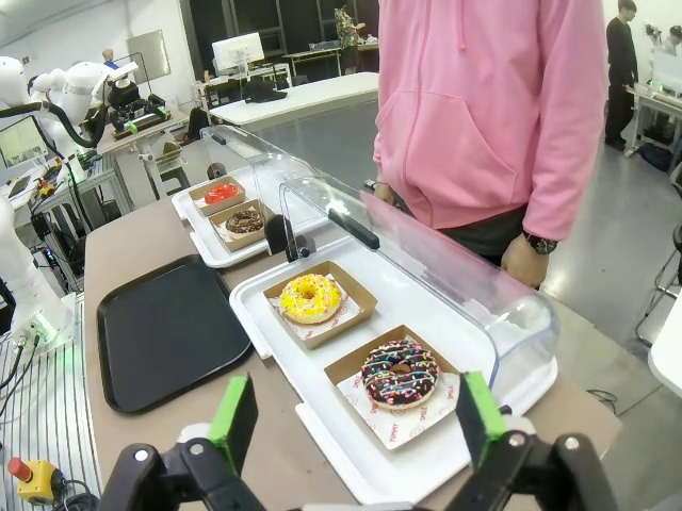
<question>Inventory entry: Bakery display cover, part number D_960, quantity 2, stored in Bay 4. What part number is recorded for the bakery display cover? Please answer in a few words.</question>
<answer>Part number D_960</answer>
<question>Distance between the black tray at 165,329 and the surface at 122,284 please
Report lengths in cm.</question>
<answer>24.7</answer>
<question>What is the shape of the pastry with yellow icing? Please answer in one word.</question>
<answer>Ring</answer>
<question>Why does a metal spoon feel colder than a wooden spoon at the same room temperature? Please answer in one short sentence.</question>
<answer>Metal conducts heat away from the hand faster than wood does.</answer>
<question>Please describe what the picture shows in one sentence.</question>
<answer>A gripper is positioned above a table holding boxed donuts on white trays with clear covers and an empty black tray, while a person in a pink hooded top stands nearby.</answer>
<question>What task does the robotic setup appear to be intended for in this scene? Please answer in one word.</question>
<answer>Serving</answer>
